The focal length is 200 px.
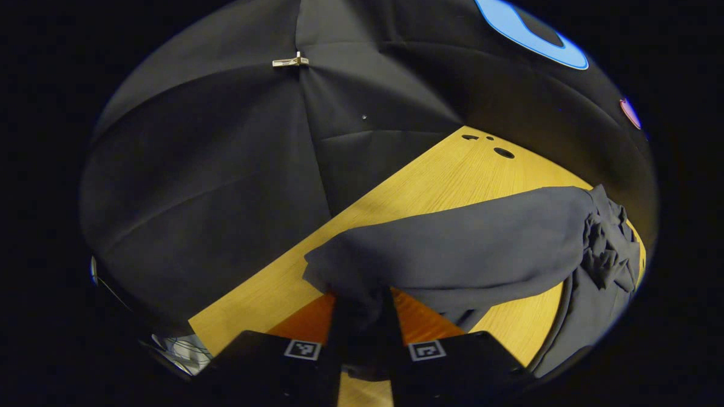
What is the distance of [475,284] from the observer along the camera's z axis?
140 millimetres

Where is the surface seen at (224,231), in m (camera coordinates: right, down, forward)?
(-0.413, 0.090, 0.470)

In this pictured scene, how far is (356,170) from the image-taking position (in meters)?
0.59

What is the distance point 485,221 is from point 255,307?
0.26 m

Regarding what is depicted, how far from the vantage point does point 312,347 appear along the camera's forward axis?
0.06 m

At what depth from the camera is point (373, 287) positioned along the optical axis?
13.5 centimetres

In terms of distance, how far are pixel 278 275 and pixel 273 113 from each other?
0.45 meters

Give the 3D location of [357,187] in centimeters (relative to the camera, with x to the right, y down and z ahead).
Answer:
(-1.6, -6.0, 62.5)

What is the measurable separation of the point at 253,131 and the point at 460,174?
48.4cm

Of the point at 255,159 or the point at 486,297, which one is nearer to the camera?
the point at 486,297

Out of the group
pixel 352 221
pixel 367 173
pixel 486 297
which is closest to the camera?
pixel 486 297

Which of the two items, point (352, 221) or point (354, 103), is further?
point (354, 103)

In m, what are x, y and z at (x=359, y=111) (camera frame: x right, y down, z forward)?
(-0.009, -0.302, 0.506)

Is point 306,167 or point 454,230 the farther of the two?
point 306,167

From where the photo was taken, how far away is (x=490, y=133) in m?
0.46

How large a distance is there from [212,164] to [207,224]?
20.0 cm

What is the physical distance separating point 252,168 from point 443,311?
528 millimetres

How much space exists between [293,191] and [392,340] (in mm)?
534

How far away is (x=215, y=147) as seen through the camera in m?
0.36

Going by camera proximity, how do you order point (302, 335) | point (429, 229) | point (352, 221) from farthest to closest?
point (352, 221) → point (429, 229) → point (302, 335)

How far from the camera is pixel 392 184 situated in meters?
0.29

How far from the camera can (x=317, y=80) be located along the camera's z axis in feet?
1.39

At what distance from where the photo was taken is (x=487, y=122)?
0.43 m
